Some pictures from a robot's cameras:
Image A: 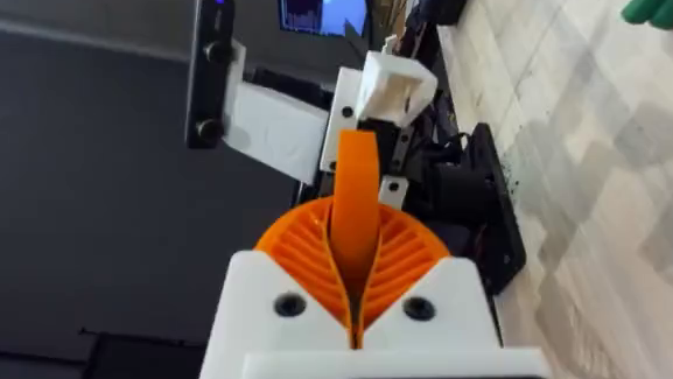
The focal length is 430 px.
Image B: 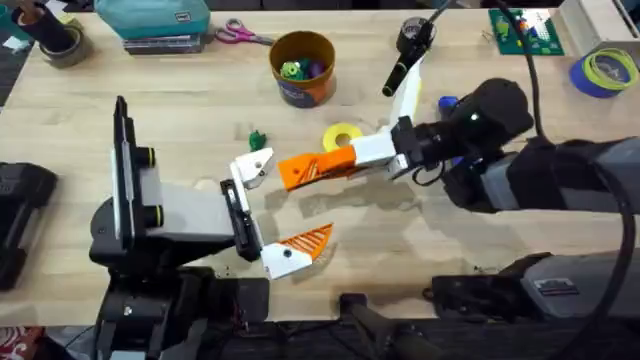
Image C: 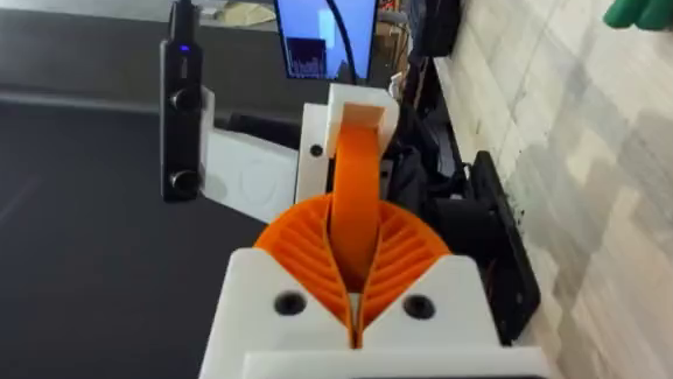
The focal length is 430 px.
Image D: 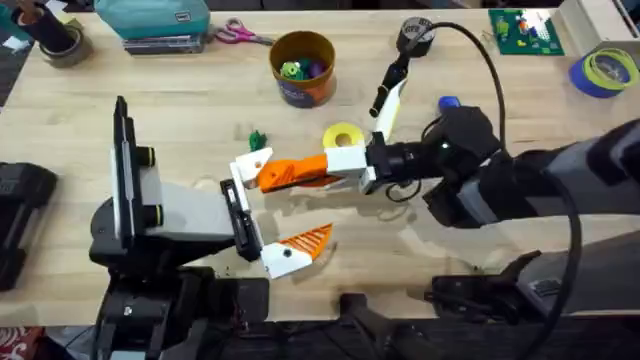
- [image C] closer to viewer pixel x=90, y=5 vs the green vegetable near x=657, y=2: the green vegetable near x=657, y=2
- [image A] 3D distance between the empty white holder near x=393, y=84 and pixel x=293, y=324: 15.3 cm
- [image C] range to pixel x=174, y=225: 242.8 cm
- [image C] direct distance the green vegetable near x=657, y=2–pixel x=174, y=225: 248.2 cm
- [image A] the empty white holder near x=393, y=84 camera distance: 23.8 cm
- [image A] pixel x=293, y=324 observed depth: 13.1 cm
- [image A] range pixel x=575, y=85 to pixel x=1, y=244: 243.4 cm
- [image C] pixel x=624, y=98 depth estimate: 25.9 cm
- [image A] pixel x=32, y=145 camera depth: 238.2 cm
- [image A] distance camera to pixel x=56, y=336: 176.7 cm
